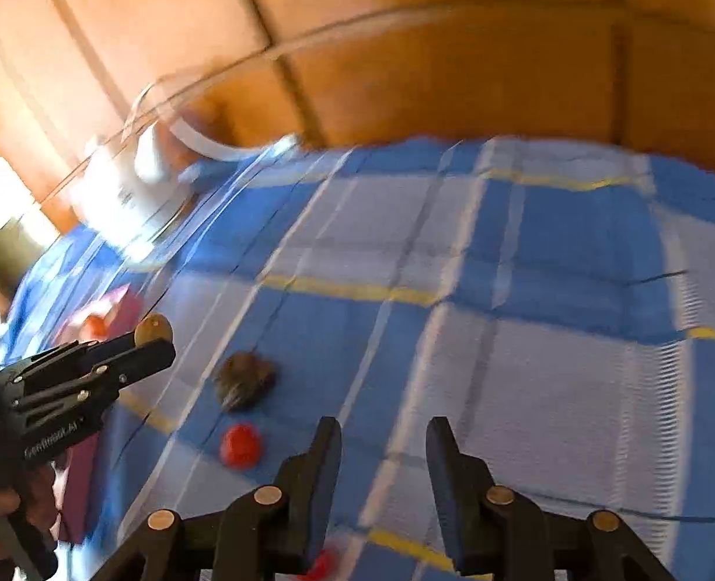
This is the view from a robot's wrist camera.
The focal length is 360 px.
Judge whether the dark brown fuzzy fruit at pixel x=244, y=381 lies more than 10 centimetres away from the camera.
A: Yes B: No
A: Yes

How much deeper does point x=476, y=230 sit in the image than point x=467, y=360?
A: 6 centimetres B: 4 centimetres
A: 6 centimetres

Guess how far point x=548, y=438 is from the lens.
A: 16 centimetres B: 8 centimetres C: 34 centimetres
A: 16 centimetres

How far off is the tan fruit at pixel x=153, y=328 from whoever took this picture?
A: 20 centimetres B: 8 centimetres C: 13 centimetres D: 5 centimetres
A: 20 centimetres

How far away from the viewer does point x=603, y=157 sit?
A: 28 centimetres B: 17 centimetres C: 11 centimetres
A: 28 centimetres

Along the viewing direction, how far away is point x=400, y=573?
A: 29 centimetres B: 14 centimetres C: 59 centimetres
B: 14 centimetres

What's the distance to point x=462, y=45 from the camera position?
A: 81 centimetres B: 30 centimetres C: 49 centimetres
B: 30 centimetres

Give the depth of point x=474, y=543 relative to the camera.
A: 4 centimetres B: 6 centimetres
B: 6 centimetres

